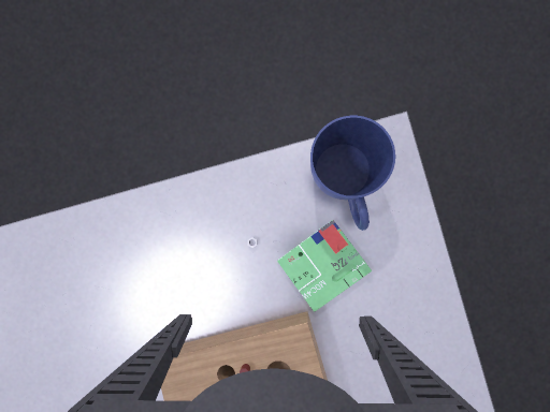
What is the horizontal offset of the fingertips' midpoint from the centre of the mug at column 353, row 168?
13.1 centimetres
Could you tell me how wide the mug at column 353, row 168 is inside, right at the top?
8.3 centimetres
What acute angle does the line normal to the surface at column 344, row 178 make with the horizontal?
90 degrees
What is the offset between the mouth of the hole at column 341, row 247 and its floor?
0.3 centimetres
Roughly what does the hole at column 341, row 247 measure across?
1.2 centimetres
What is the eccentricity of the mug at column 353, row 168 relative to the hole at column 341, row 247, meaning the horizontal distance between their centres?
10.3 centimetres
